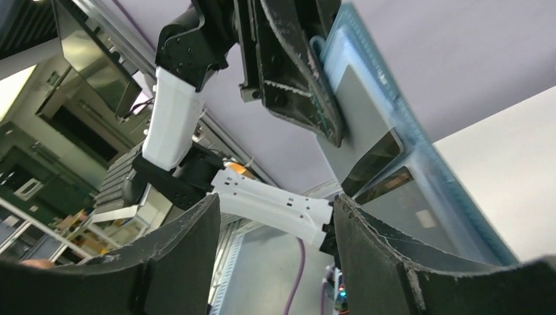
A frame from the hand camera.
From the camera's viewpoint, the closer of the point at (264, 203) and the point at (439, 83) is the point at (264, 203).
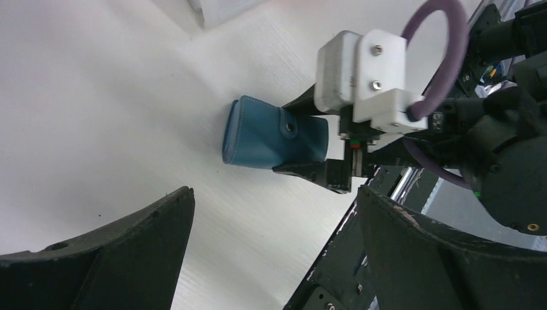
From the camera's viewpoint, the closer of the point at (369, 28) and the point at (61, 130) is the point at (61, 130).
